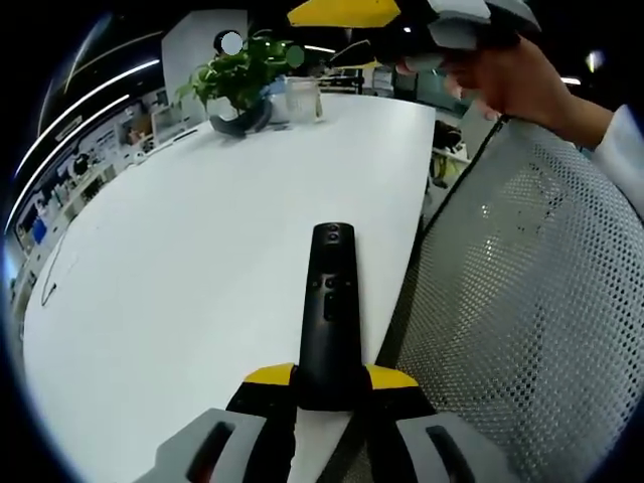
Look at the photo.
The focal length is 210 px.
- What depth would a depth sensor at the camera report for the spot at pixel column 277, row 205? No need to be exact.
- 23 cm
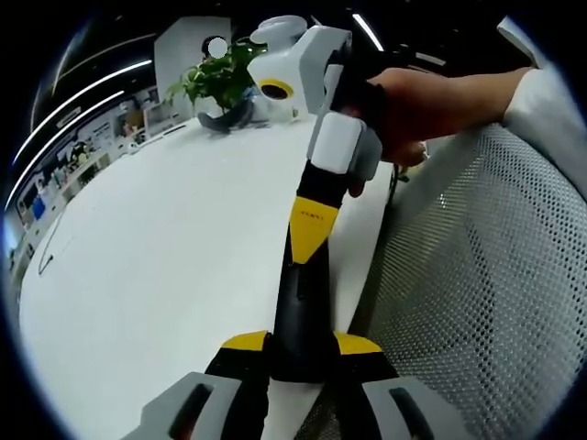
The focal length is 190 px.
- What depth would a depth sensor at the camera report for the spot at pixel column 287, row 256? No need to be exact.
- 14 cm
